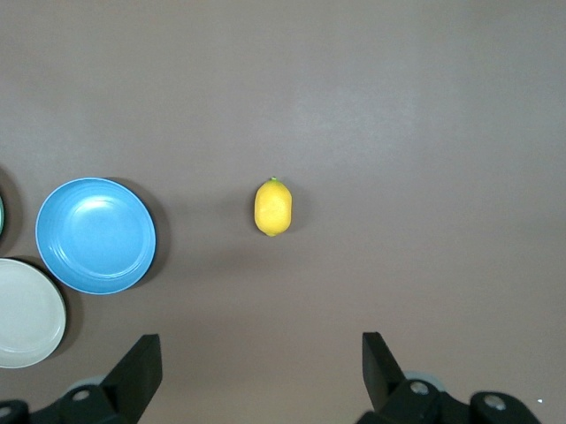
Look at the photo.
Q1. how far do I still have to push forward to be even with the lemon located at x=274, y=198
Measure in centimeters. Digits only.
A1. 34.7

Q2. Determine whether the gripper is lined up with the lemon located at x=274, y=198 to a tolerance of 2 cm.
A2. No.

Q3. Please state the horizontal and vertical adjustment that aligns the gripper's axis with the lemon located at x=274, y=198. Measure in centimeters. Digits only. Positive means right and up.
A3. -0.2, 4.2

